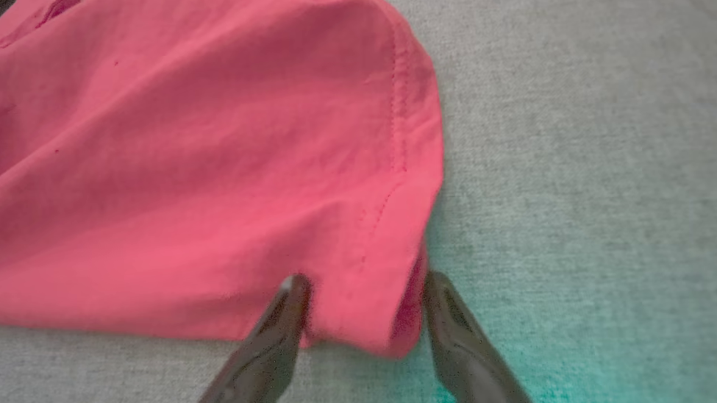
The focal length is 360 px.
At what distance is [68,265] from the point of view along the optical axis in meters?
0.129

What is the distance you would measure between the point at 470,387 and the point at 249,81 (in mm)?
117

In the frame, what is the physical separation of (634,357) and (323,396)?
75 millimetres

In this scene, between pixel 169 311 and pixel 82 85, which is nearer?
pixel 169 311

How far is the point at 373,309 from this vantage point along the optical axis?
0.086 meters

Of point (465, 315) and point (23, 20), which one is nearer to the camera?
point (465, 315)

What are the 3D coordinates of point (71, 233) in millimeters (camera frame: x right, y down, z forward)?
(-110, 12, 137)

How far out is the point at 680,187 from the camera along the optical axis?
0.321ft

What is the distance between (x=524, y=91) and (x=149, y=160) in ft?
0.435

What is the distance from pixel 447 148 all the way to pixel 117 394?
0.420 ft

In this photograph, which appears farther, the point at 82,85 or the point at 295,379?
the point at 82,85

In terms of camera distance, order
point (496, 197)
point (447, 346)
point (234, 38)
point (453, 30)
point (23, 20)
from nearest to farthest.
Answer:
1. point (447, 346)
2. point (496, 197)
3. point (234, 38)
4. point (453, 30)
5. point (23, 20)

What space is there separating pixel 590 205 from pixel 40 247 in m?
0.194

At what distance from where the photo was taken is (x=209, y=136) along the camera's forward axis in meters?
0.130

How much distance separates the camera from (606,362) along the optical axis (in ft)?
0.258

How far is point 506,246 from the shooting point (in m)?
0.099

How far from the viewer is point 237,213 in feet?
0.407

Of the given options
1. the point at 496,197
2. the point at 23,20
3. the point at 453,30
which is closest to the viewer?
the point at 496,197

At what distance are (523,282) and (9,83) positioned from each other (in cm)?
21.7

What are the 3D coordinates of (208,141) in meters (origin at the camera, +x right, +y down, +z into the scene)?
(-0.052, -0.020, 0.130)

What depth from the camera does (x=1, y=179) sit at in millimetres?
139

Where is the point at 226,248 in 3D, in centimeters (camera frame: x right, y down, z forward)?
(-4.1, 1.5, 11.2)

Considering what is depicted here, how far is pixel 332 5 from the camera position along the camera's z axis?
12.7 cm
